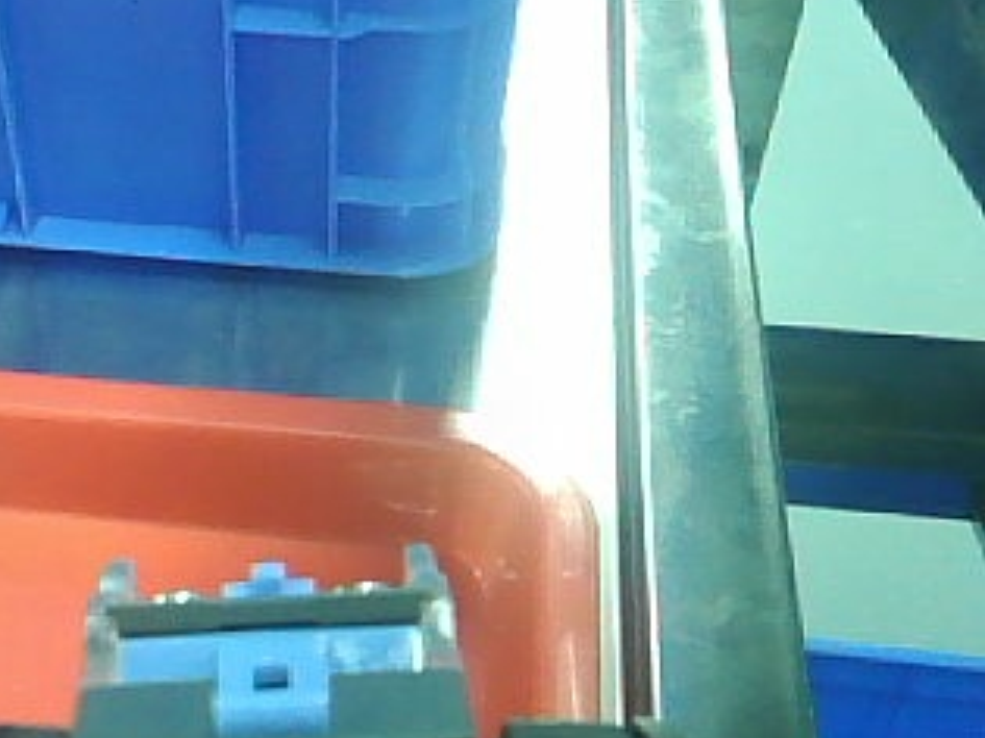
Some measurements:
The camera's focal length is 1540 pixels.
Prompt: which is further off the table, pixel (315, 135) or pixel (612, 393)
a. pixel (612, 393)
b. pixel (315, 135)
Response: b. pixel (315, 135)

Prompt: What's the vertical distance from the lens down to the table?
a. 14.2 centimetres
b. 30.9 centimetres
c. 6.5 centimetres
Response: b. 30.9 centimetres

